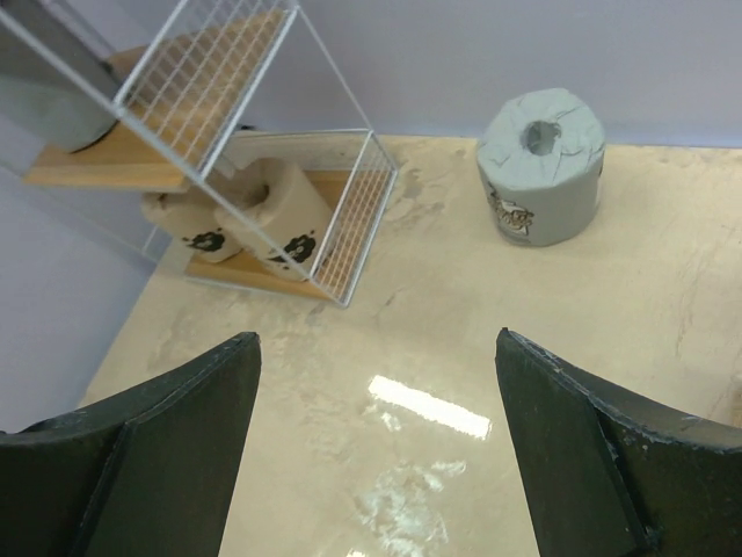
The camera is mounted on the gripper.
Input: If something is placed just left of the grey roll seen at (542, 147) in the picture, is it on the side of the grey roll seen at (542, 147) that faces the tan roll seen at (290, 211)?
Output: yes
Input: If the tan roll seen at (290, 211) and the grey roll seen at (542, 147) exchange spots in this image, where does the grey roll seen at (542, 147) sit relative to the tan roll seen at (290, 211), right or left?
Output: left
